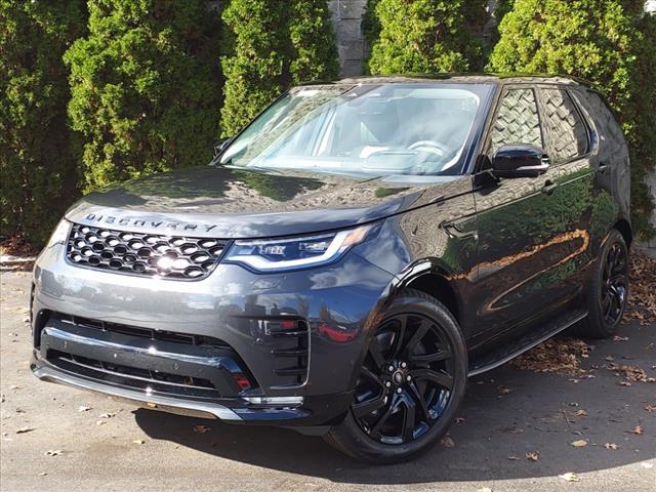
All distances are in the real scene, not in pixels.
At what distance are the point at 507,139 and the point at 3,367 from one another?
3.58 m

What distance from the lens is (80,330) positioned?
146 inches

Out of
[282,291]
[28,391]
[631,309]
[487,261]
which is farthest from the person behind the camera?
[631,309]

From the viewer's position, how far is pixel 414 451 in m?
3.89

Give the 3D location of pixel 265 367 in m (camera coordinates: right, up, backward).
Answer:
(-0.25, -0.50, -3.39)

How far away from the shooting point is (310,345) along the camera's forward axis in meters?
3.39

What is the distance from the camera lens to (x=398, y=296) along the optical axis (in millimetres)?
3713

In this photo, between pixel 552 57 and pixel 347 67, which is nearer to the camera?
pixel 552 57

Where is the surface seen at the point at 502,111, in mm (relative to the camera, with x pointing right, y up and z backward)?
(1002, 773, -4754)

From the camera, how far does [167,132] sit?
817 cm

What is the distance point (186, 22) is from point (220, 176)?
169 inches

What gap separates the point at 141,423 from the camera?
4484 mm

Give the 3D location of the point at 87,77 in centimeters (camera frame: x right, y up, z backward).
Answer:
(-232, 163, -800)

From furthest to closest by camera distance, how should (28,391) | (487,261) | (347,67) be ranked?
1. (347,67)
2. (28,391)
3. (487,261)

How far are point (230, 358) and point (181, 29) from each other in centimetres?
562

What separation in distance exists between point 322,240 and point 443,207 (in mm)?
820

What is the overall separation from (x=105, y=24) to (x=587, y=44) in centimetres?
458

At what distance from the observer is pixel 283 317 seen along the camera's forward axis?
3365mm

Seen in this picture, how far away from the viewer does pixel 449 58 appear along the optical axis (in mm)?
8023

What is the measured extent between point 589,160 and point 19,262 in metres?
5.89

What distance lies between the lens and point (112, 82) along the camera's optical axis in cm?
812

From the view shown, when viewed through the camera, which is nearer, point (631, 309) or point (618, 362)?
point (618, 362)

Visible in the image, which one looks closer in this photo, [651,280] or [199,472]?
[199,472]
